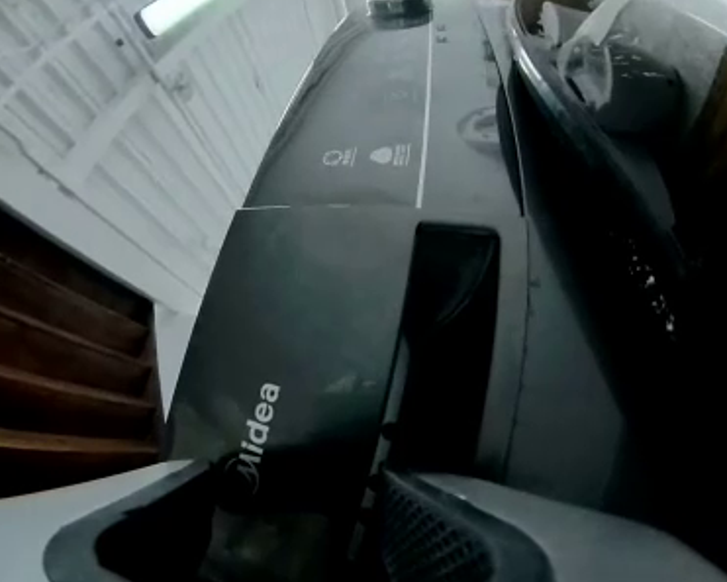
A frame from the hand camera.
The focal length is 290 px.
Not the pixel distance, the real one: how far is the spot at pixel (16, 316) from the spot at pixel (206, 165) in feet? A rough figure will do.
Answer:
7 ft
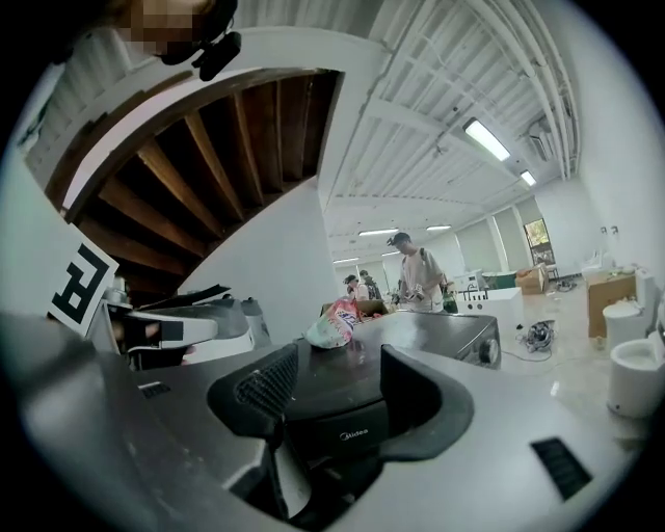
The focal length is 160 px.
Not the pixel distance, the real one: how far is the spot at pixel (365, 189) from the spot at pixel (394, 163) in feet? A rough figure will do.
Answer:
2 ft
